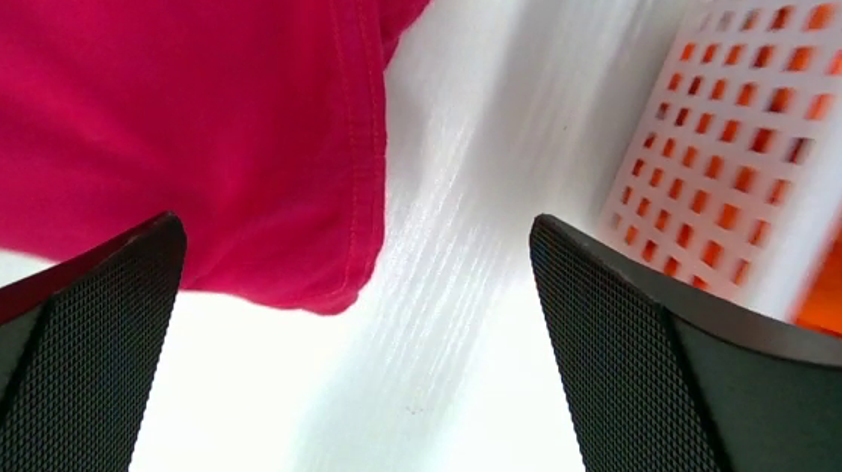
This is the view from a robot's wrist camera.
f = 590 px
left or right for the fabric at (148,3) left
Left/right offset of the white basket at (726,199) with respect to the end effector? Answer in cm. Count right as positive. 9.6
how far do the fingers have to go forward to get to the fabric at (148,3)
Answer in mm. 61
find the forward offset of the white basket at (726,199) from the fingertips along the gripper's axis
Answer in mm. 7
